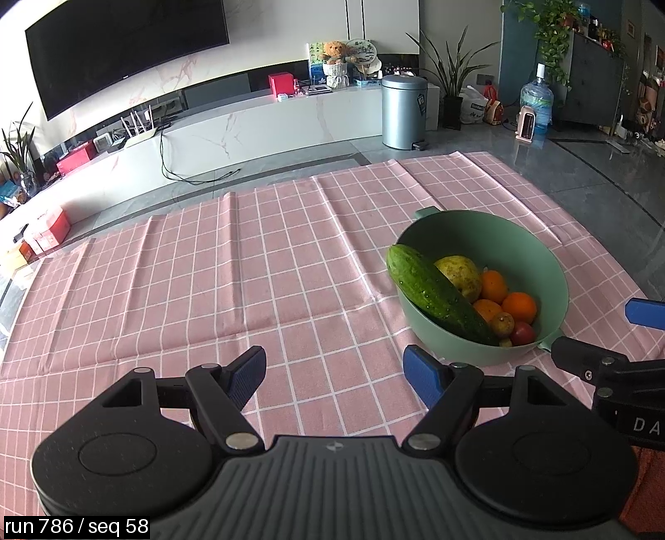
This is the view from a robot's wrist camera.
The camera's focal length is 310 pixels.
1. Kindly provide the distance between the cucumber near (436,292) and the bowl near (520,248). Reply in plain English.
Around 0.173m.
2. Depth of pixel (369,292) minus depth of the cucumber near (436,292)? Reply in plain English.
That's about 0.128m.
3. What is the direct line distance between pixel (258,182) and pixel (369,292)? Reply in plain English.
It's about 1.202m.
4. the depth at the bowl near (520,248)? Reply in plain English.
Roughly 0.329m.
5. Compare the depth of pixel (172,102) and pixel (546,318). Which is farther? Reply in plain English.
Pixel (172,102) is deeper.
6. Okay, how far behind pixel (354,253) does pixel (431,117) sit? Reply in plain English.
1.269m behind.
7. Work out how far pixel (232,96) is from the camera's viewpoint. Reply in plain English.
Roughly 1.534m from the viewpoint.
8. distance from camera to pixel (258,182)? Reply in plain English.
The camera is 1.402m from pixel (258,182).
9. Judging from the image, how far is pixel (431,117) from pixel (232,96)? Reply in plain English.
They're about 1.226m apart.
